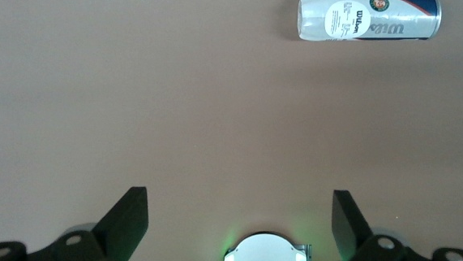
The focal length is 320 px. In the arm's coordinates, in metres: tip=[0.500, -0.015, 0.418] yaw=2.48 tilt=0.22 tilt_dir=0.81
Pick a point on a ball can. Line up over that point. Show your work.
Ball can: pixel (368, 17)
Spot straight below the gripper: (259, 53)
Offset right in the picture ~ 0.170 m
Offset up in the picture ~ 0.066 m
Picture right, in the arm's axes = (cos(yaw), sin(yaw)) = (cos(2.48), sin(2.48)) = (-0.789, 0.614)
Picture up, in the arm's axes = (-sin(yaw), cos(yaw)) = (-0.614, -0.789)
Move = offset right * picture right + offset up * picture up = 0.170 * (-0.789, 0.614) + 0.066 * (-0.614, -0.789) = (-0.175, 0.052) m
Target = tip + move = (0.500, -0.015) + (-0.175, 0.052) = (0.325, 0.037) m
Distance to move = sqrt((-0.175)**2 + 0.052**2) = 0.183 m
Lined up to begin with (within 0.02 m)? 0.183 >= 0.02, so no
